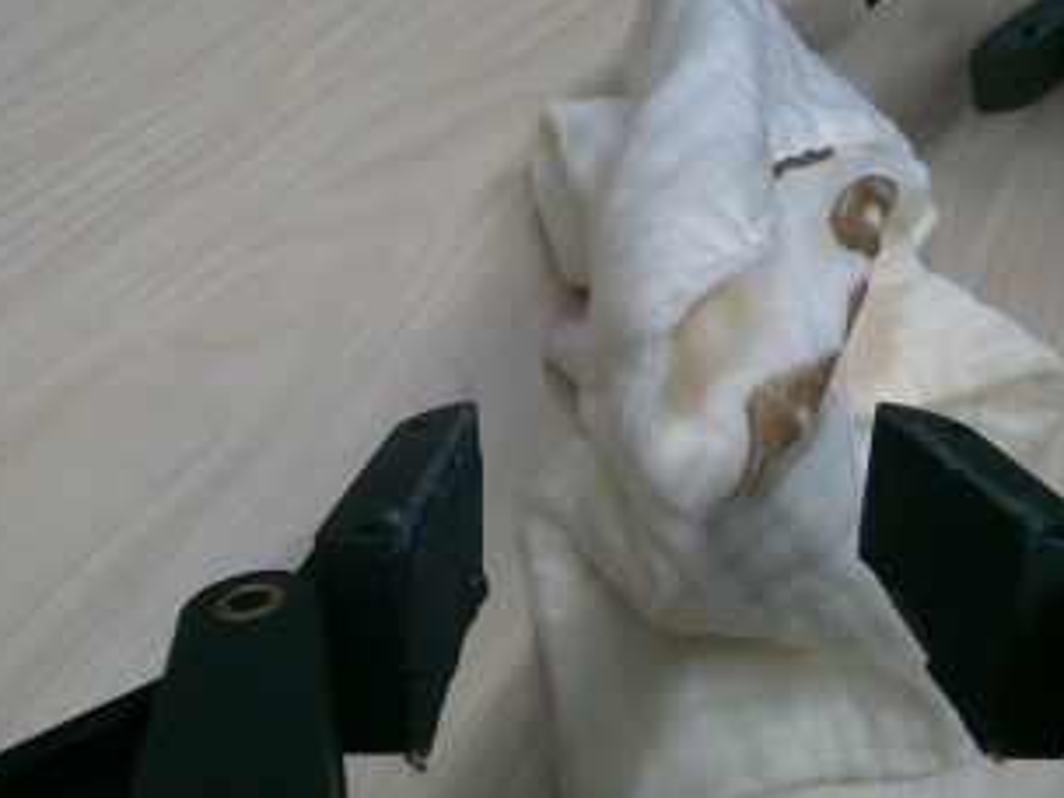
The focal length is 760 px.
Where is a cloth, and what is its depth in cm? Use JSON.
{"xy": [729, 180], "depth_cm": 9.7}
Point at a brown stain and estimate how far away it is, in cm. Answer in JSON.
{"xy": [785, 397], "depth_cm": 10.2}
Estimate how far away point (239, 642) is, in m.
0.061
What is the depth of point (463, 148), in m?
0.201
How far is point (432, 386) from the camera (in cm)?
16.3
